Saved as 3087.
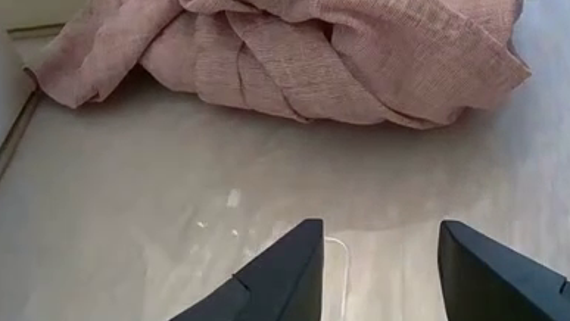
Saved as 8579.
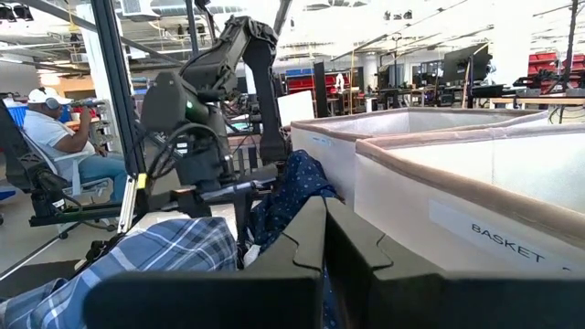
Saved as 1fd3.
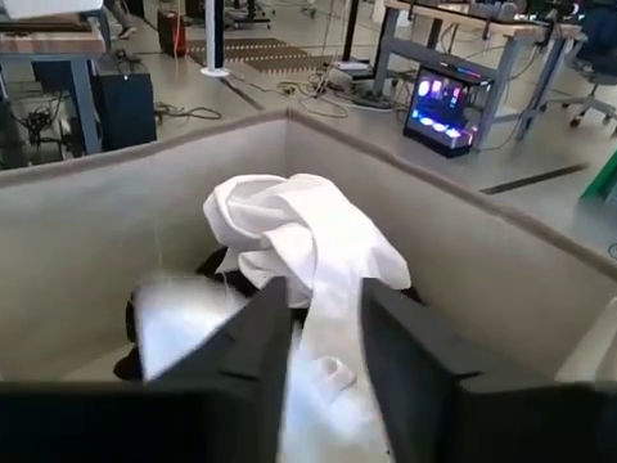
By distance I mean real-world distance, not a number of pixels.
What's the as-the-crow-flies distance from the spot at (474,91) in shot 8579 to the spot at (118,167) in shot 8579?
452.3 centimetres
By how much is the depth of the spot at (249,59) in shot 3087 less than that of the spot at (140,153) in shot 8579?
49.7 centimetres
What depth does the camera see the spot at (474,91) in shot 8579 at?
387.9 centimetres
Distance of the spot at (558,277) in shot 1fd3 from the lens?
26.9 centimetres
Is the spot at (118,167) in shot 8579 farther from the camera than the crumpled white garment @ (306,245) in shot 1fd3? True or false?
True
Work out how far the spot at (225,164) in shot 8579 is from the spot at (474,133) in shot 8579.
29.6 centimetres
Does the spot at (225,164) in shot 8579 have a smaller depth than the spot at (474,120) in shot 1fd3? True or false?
True
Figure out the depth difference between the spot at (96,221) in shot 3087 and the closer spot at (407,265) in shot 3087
4.5 centimetres
